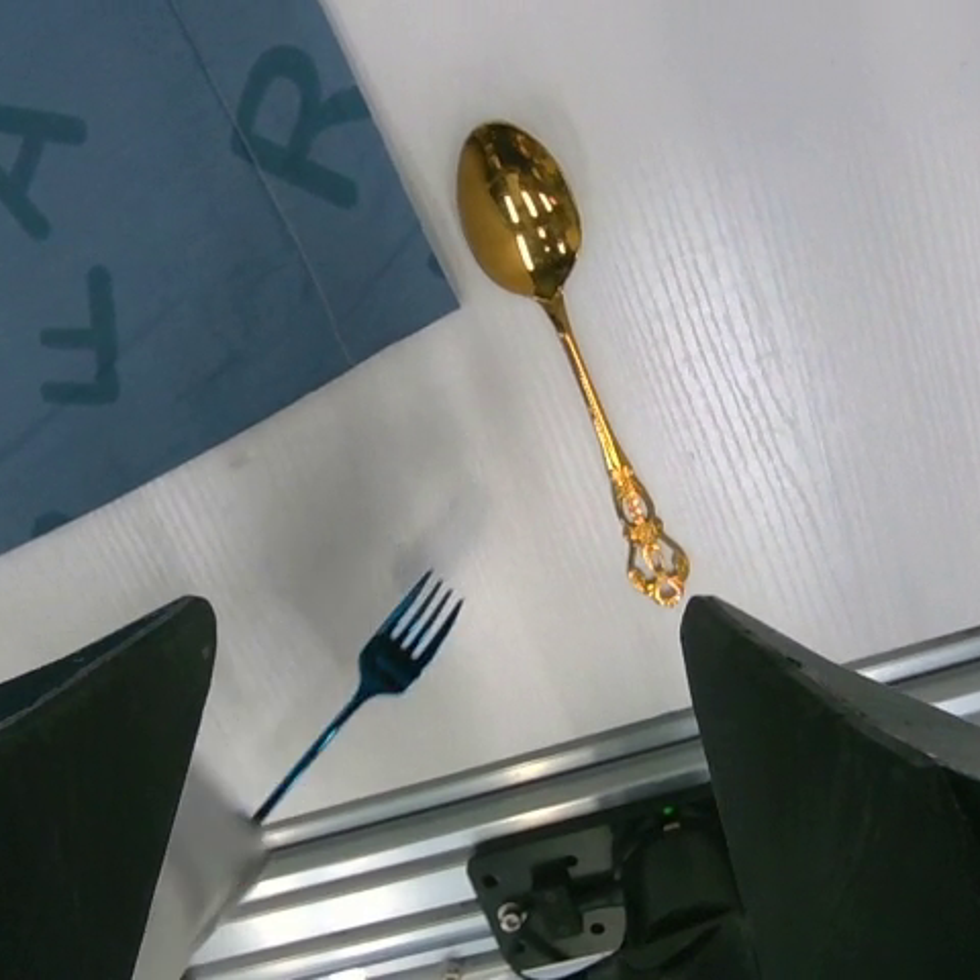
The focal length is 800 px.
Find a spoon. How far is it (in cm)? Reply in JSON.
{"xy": [517, 209], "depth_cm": 28.5}
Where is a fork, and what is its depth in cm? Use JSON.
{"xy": [390, 668], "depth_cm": 30.4}
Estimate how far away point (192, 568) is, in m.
0.36
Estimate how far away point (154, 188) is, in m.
0.32
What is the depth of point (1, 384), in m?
0.34
